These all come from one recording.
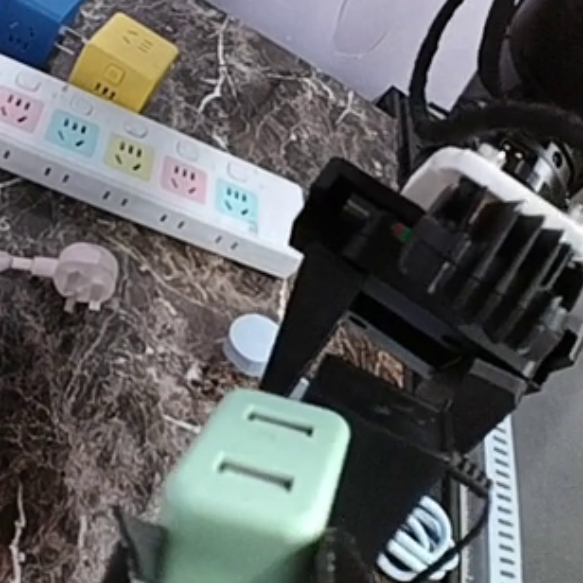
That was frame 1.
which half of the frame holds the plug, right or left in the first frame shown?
left

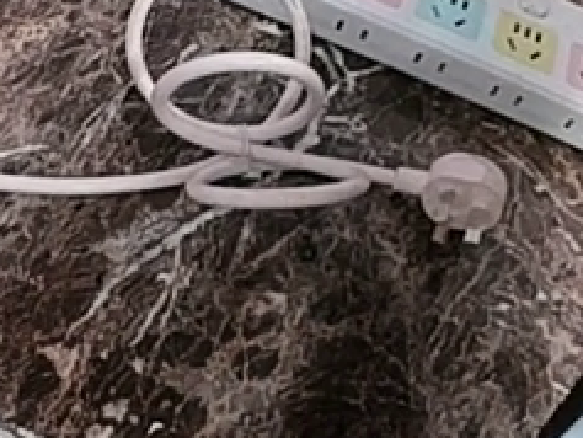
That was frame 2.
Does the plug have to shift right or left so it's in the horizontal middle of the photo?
left

